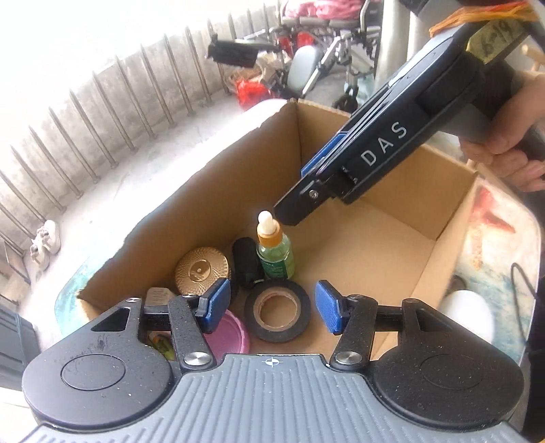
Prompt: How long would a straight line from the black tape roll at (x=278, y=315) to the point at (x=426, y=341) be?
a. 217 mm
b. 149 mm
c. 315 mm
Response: a.

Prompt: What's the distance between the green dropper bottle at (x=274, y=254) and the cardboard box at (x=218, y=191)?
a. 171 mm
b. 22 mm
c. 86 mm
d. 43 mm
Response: c.

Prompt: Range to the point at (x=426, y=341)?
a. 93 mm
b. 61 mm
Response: b.

